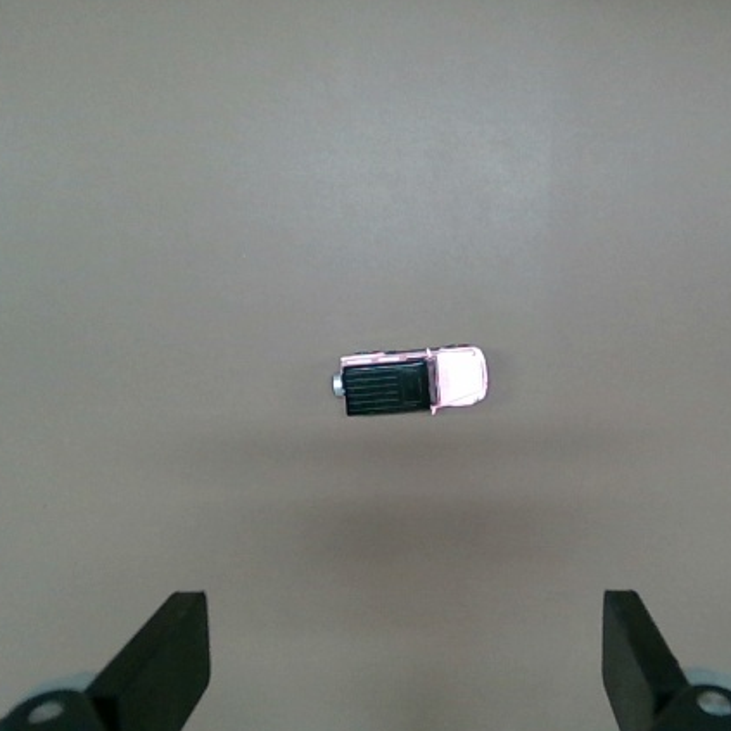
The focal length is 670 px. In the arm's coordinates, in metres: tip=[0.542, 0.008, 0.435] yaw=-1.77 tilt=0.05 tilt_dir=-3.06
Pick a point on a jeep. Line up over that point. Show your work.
Jeep: pixel (412, 382)
Where the gripper would land: (431, 357)
Gap right in the picture ≈ -0.016 m
Gap up in the picture ≈ -0.020 m
Picture right, in the arm's axes = (cos(yaw), sin(yaw)) = (cos(-1.77), sin(-1.77)) = (-0.198, -0.980)
Picture up, in the arm's axes = (-sin(yaw), cos(yaw)) = (0.980, -0.198)
Move = gap right × picture right + gap up × picture up = -0.016 × (-0.198, -0.980) + (-0.020) × (0.980, -0.198) = (-0.016, 0.020) m
New position = tip + move = (0.542, 0.008) + (-0.016, 0.020) = (0.526, 0.028) m
Length of the move = √((-0.016)² + 0.020²) = 0.026 m
Already lined up (within 0.02 m)? 0.026 ≥ 0.02, so no
